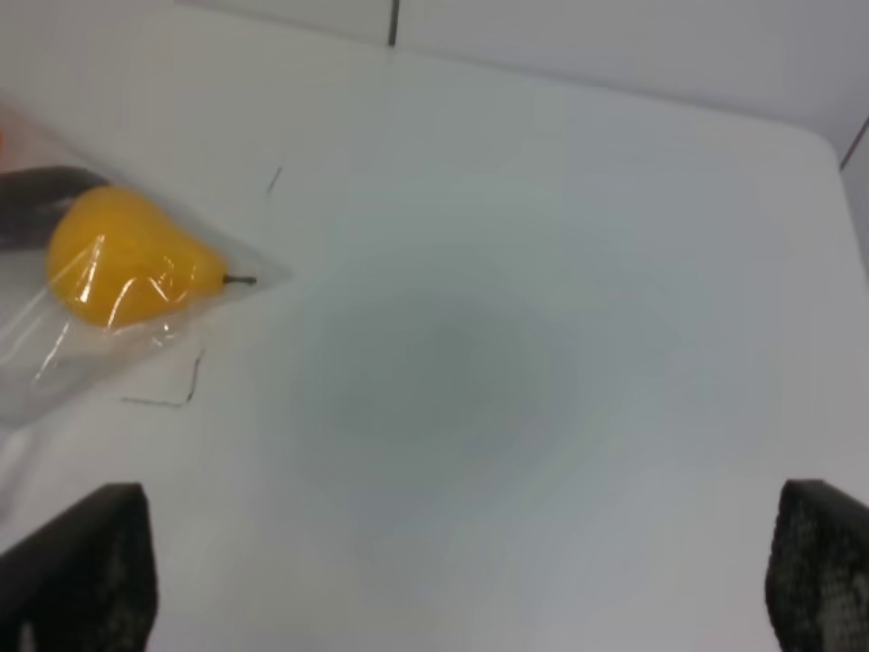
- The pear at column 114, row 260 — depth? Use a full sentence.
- Relative to the camera, the pear at column 114, row 260 sits at a depth of 0.469 m.
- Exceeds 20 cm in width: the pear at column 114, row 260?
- no
